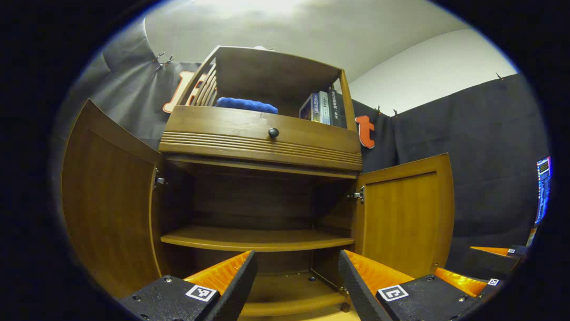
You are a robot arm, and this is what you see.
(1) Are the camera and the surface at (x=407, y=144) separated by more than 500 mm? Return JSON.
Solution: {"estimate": true}
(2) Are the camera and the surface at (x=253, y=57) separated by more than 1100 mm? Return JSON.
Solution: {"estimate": false}
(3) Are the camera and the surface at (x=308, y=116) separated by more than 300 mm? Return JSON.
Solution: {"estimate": true}
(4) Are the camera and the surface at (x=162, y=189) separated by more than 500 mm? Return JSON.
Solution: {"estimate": false}
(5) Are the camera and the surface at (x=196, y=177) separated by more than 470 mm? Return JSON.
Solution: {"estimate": true}
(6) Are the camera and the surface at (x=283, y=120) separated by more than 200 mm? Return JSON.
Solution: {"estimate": true}
